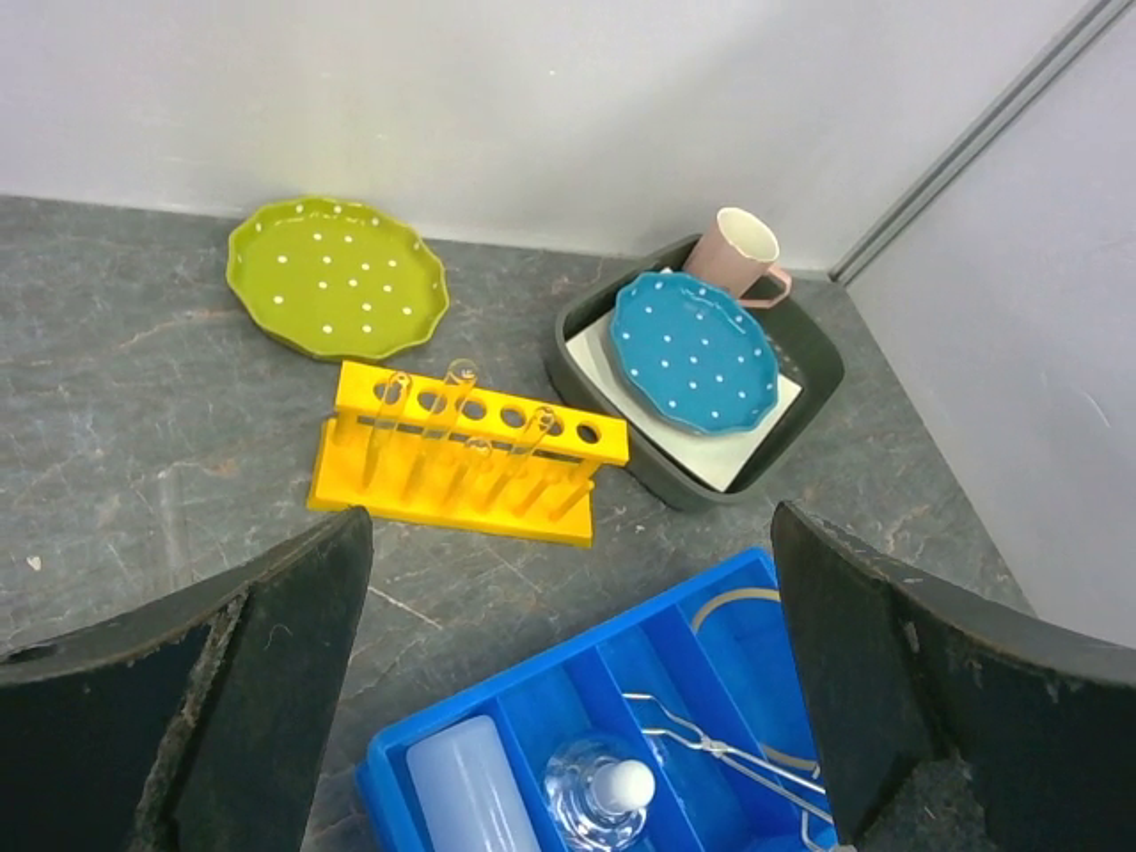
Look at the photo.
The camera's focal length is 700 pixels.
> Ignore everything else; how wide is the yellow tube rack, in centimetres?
11.6cm
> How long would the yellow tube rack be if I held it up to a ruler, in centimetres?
22.7cm
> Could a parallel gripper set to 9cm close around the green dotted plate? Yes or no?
No
